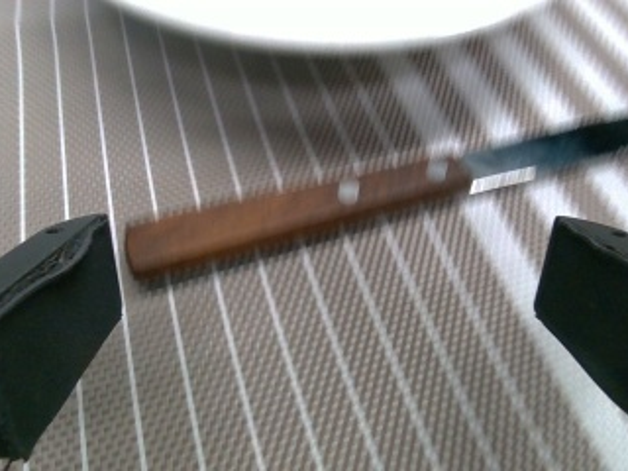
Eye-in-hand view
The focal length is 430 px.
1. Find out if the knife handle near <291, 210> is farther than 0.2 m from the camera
no
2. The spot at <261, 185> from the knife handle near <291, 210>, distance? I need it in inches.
That's roughly 0.6 in.
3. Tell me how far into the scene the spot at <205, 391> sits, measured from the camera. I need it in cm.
10.3 cm, roughly.
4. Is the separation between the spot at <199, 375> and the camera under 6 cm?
no
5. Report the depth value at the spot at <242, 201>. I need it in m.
0.123 m or so.
